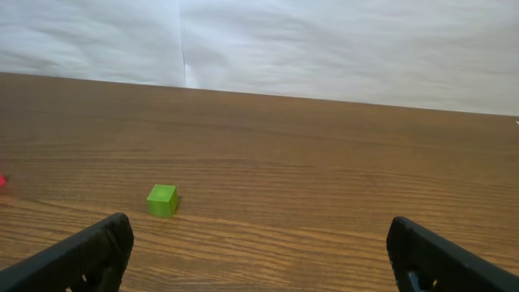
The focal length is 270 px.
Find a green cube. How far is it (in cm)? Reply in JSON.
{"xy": [163, 198], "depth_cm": 31.0}
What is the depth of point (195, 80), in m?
0.631
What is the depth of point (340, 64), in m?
0.579
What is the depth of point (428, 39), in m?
0.534
